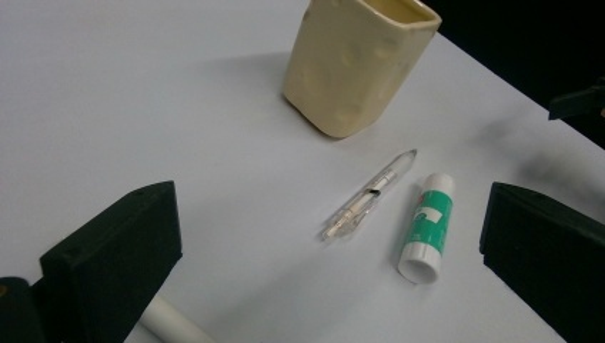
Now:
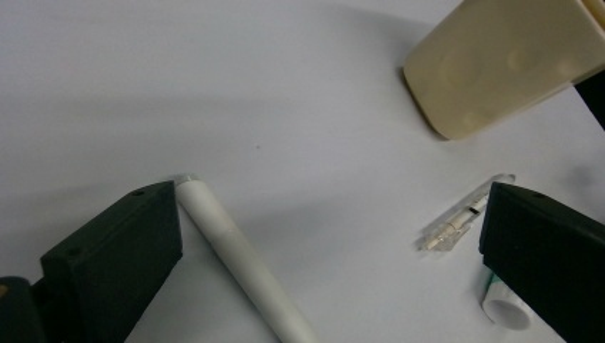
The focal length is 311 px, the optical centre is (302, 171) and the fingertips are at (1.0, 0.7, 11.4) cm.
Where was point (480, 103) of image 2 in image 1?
[341, 100]
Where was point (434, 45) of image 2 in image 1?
[293, 66]
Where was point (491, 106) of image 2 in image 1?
[351, 99]
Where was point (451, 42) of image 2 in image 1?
[302, 59]
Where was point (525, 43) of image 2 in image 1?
[346, 42]
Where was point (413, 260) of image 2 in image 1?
[317, 251]
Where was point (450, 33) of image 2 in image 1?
[298, 53]
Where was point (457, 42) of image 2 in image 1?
[305, 58]
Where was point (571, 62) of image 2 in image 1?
[382, 46]
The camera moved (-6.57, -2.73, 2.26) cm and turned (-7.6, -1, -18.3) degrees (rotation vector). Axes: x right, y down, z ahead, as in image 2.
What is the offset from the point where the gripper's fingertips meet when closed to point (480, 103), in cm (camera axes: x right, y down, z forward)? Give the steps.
In image 1: (341, 100)
Lens distortion: small
Without the rotation = (341, 100) rotated by (7.6, 1, 18.3) degrees = (376, 73)
Disparity in x = 376 - 480 = -104 px
Pixels from centre = 376 - 302 = 74 px
Depth = (focal length · move right - pixels from centre · move ahead) / disparity = (311 · (-6.57) - 74 · 2.26) / (-104) = (-2043.27 - 167.24) / (-104) = -2210.51 / (-104) = 21.3 cm
Right of the camera = (x - centre x) · depth / focal length = (480 - 302) · 21.3 / 311 = 12.2 cm
Down from the camera = (y - centre y) · depth / focal length = (103 - 171) · 21.3 / 311 = -4.7 cm
From the fingertips = (right, down, depth) - fingertips = (12.2, -4.7, 21.3) - (1.0, 0.7, 11.4) = (11.2, -5.4, 9.9) cm
Between the fingers? no
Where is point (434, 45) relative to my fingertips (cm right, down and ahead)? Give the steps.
In image 1: (293, 66)
Lens distortion: small
Without the rotation = (293, 66) rotated by (7.6, 1, 18.3) degrees = (340, 22)
Disparity in x = 340 - 434 = -94 px
Pixels from centre = 340 - 302 = 38 px
Depth = (focal length · move right - pixels from centre · move ahead) / disparity = (311 · (-6.57) - 38 · 2.26) / (-94) = (-2043.27 - 85.88) / (-94) = -2129.15 / (-94) = 22.7 cm
Right of the camera = (x - centre x) · depth / focal length = (434 - 302) · 22.7 / 311 = 9.6 cm
Down from the camera = (y - centre y) · depth / focal length = (45 - 171) · 22.7 / 311 = -9.2 cm
From the fingertips = (right, down, depth) - fingertips = (9.6, -9.2, 22.7) - (1.0, 0.7, 11.4) = (8.6, -9.9, 11.3) cm
Between the fingers? no
